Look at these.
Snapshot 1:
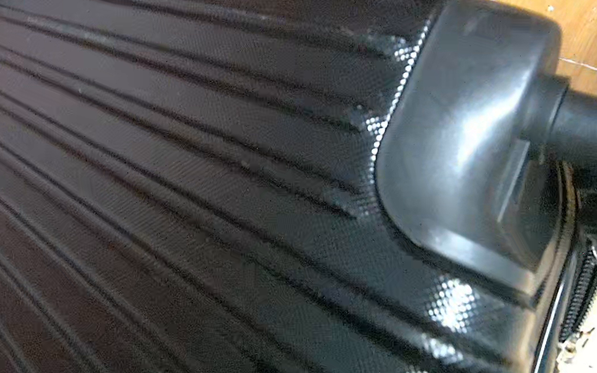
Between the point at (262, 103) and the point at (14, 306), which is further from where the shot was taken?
The point at (14, 306)
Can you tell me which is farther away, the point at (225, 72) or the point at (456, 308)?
The point at (225, 72)
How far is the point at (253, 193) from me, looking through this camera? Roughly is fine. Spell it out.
Four inches
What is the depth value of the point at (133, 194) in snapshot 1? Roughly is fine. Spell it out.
Five inches
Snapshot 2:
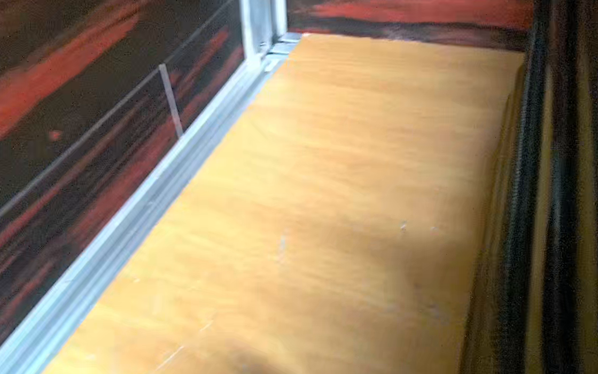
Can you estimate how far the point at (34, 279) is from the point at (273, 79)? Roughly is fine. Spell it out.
Eleven inches
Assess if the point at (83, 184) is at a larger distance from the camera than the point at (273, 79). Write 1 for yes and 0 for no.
0
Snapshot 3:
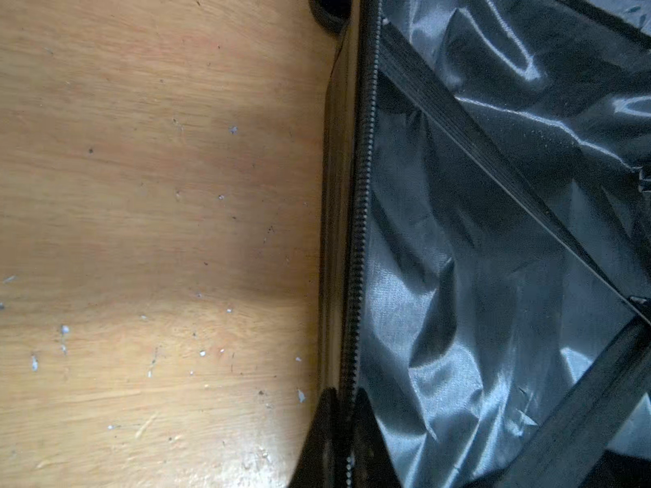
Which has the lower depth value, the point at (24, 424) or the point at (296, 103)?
The point at (24, 424)
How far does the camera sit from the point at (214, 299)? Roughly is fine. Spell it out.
Six inches
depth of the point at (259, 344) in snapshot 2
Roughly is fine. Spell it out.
Eight inches
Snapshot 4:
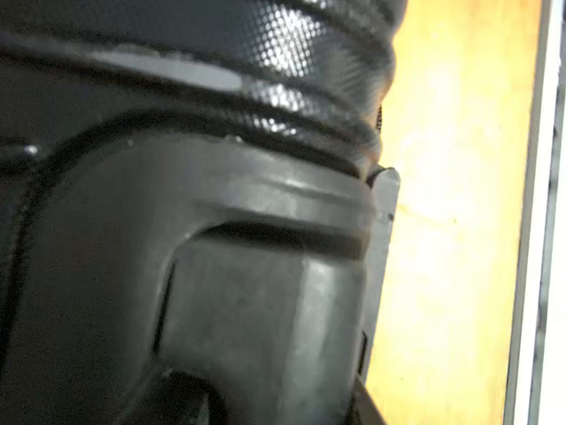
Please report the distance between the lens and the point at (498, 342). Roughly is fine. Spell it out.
Eleven inches
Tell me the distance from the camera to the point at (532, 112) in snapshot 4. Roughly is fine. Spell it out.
Eleven inches
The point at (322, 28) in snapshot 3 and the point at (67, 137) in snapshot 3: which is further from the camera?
The point at (322, 28) in snapshot 3
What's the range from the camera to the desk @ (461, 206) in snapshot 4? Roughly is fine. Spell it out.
Eleven inches
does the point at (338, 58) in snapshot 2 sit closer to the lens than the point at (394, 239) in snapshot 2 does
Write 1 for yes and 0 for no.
0
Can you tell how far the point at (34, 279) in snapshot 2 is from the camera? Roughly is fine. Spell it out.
Nine inches
